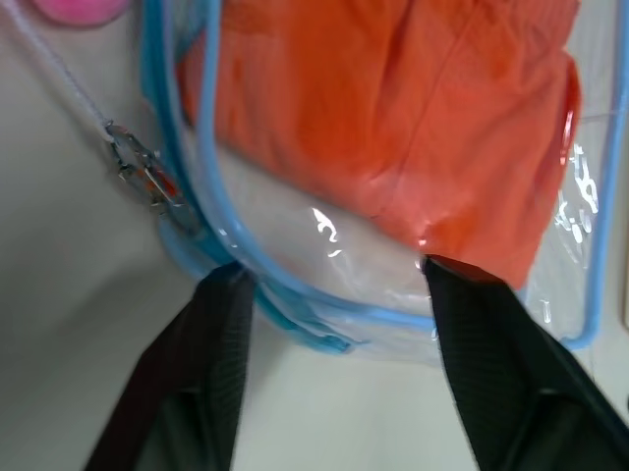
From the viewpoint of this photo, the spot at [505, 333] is 6.7 cm away.
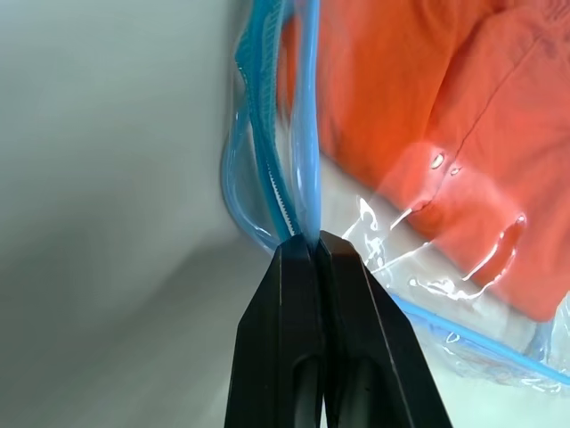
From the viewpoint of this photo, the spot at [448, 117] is 14.3 cm away.
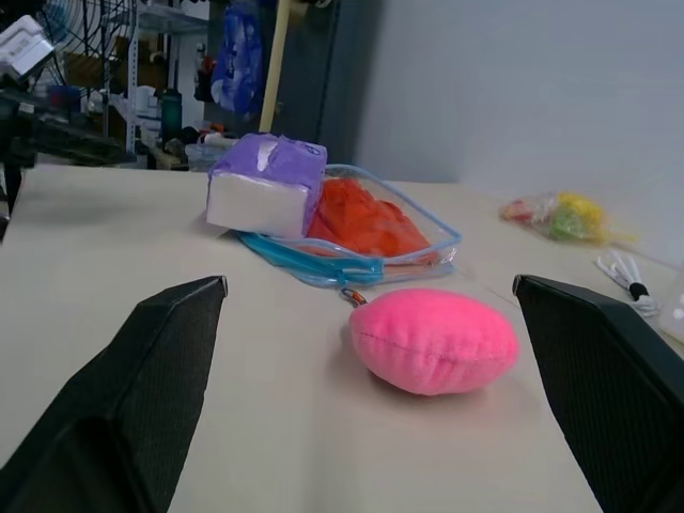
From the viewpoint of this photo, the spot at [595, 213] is 62.6 cm away.
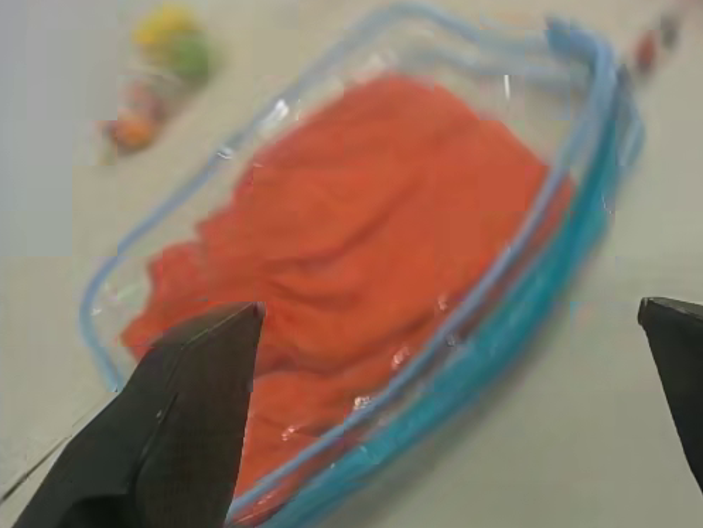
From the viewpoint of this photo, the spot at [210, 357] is 7.8 cm away.
